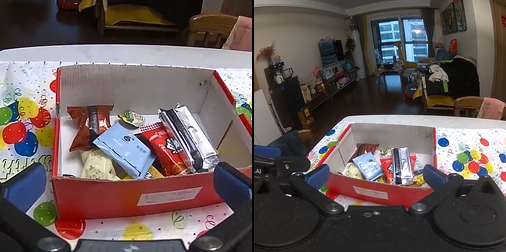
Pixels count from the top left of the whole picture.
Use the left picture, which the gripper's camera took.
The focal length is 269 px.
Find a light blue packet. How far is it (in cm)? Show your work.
Location: (126, 149)
Edges: (105, 131), (148, 169)
Span in the image = sqrt((148 - 105)^2 + (169 - 131)^2) = 57 px
Physical span: about 8.4 cm
Distance from the camera = focal length * physical span / span in the image = 269 * 8.4 / 57 = 39.6 cm
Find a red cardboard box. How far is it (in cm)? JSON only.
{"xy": [169, 197], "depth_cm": 32.3}
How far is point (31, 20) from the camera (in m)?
2.358
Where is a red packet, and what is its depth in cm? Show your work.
Location: (167, 153)
Edges: (155, 155), (176, 143)
Span in the image = sqrt((176 - 155)^2 + (155 - 143)^2) = 24 px
Physical span: about 3.7 cm
Distance from the camera = focal length * physical span / span in the image = 269 * 3.7 / 24 = 41.5 cm
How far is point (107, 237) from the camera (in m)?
0.319
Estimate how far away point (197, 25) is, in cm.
93.8
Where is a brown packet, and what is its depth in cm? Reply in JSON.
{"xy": [90, 124], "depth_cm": 40.3}
